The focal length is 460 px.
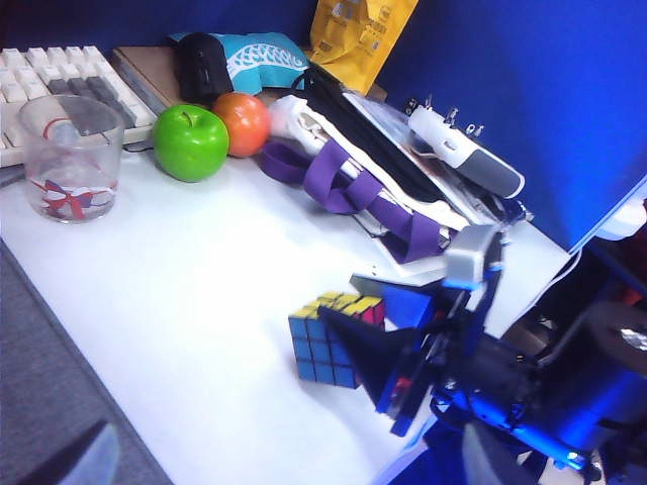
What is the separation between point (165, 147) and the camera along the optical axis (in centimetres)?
48.0

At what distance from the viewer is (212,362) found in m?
0.38

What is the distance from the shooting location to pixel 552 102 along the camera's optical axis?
0.68 metres

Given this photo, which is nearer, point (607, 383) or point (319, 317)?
point (607, 383)

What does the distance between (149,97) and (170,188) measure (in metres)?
0.15

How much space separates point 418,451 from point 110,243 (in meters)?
0.34

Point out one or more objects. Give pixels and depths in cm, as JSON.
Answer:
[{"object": "purple-strapped bag", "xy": [384, 191], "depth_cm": 55.0}, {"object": "cube", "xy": [326, 342], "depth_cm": 36.1}, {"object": "green apple", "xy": [189, 142], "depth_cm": 47.6}]

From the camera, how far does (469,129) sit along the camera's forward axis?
0.68 meters

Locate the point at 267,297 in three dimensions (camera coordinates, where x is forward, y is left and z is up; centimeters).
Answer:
(44.7, 6.3, -5.3)

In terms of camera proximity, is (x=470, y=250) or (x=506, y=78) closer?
(x=470, y=250)

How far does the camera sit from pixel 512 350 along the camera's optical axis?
13.14 inches

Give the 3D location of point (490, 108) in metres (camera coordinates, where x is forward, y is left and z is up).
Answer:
(0.732, -0.252, 0.215)

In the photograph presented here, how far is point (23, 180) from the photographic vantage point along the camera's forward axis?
0.44 metres

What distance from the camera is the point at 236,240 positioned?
1.589 ft

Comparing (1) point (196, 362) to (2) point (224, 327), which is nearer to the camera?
(1) point (196, 362)

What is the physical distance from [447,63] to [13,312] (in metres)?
0.69

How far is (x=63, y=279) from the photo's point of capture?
38.0 centimetres

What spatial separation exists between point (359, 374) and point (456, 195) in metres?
0.38
